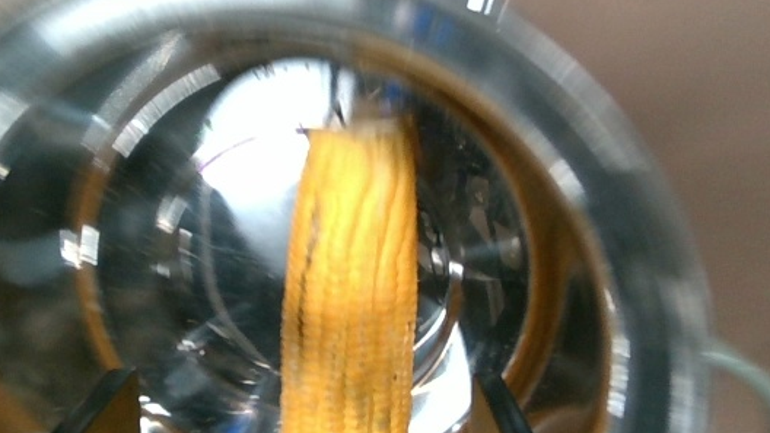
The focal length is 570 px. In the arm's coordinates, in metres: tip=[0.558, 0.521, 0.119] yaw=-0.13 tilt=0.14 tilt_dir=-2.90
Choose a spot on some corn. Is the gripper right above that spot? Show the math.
Corn: at (353, 325)
Going straight down, the gripper lands at: (320, 358)
Offset right in the image ≈ 0.011 m
Offset up in the image ≈ 0.011 m
Image right, in the arm's axes = (cos(yaw), sin(yaw)) = (cos(-0.13), sin(-0.13)) = (0.992, -0.130)
Image up, in the arm's axes = (-sin(yaw), cos(yaw)) = (0.130, 0.992)
Move = offset right · image right + offset up · image up = 0.011 · (0.992, -0.130) + 0.011 · (0.130, 0.992) = (0.012, 0.009) m
Target = tip + move = (0.558, 0.521) + (0.012, 0.009) = (0.570, 0.530) m
Distance to move = √(0.012² + 0.009²) = 0.015 m
Lined up (within 0.02 m)? 0.015 < 0.02, so yes
